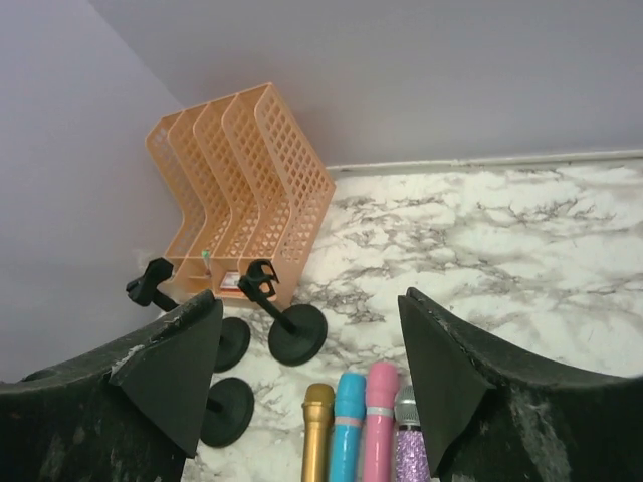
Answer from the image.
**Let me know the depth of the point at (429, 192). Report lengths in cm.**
around 75.3 cm

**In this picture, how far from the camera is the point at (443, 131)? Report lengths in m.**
around 0.740 m

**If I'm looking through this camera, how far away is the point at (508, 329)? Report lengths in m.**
around 0.534 m

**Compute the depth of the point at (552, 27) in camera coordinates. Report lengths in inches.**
around 20.7 in

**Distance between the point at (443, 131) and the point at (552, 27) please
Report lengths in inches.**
around 9.6 in

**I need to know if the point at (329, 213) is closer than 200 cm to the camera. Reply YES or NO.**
YES

